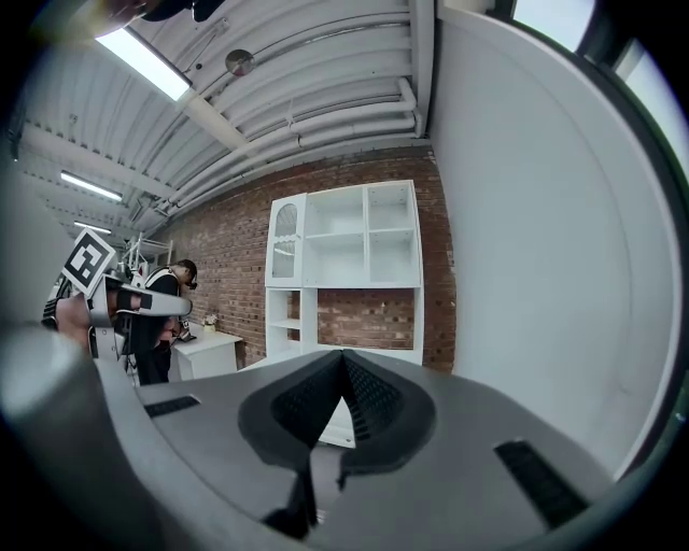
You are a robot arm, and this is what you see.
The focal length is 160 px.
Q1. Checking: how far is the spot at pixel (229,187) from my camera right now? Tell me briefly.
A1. The spot at pixel (229,187) sits 67 in from the camera.

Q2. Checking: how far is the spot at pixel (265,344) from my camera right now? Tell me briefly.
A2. The spot at pixel (265,344) sits 52 in from the camera.

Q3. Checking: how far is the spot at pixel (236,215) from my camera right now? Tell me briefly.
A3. The spot at pixel (236,215) sits 64 in from the camera.

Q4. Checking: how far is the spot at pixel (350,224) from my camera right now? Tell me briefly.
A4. The spot at pixel (350,224) sits 46 in from the camera.

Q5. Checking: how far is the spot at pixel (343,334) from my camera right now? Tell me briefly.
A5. The spot at pixel (343,334) sits 46 in from the camera.

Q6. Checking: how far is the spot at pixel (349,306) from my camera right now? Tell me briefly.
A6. The spot at pixel (349,306) sits 47 in from the camera.

